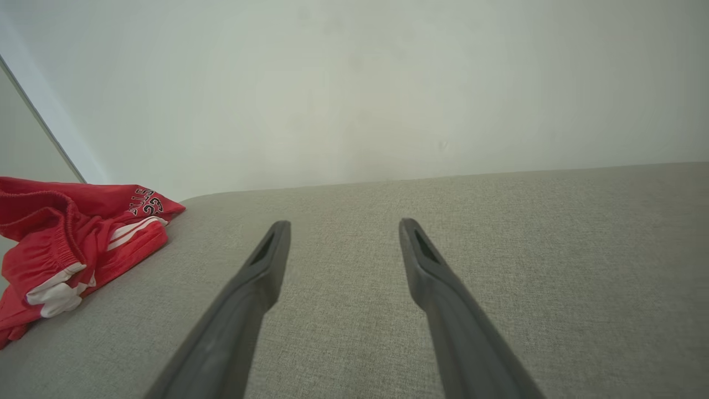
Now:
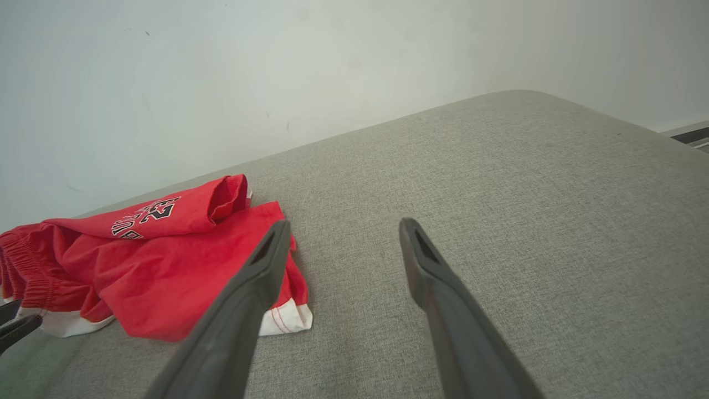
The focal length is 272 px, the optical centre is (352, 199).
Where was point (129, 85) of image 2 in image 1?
[298, 82]
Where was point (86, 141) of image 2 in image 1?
[248, 127]
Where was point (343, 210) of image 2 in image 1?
[588, 320]
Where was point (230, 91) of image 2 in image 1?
[391, 100]
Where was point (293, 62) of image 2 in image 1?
[472, 78]
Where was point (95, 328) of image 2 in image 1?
hidden
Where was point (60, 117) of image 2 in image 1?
[232, 102]
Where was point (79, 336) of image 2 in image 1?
hidden
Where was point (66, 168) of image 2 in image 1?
[226, 147]
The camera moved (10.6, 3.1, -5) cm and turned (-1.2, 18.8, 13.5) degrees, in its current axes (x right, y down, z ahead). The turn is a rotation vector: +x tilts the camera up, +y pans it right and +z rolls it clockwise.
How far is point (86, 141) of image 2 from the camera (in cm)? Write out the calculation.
Match in image 1: (248, 127)
Lens distortion: too large to triangulate
Depth by eye ≈ 56.1 cm
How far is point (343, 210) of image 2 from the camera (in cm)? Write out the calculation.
Match in image 1: (588, 320)
Lens distortion: too large to triangulate
Depth by eye ≈ 25.2 cm
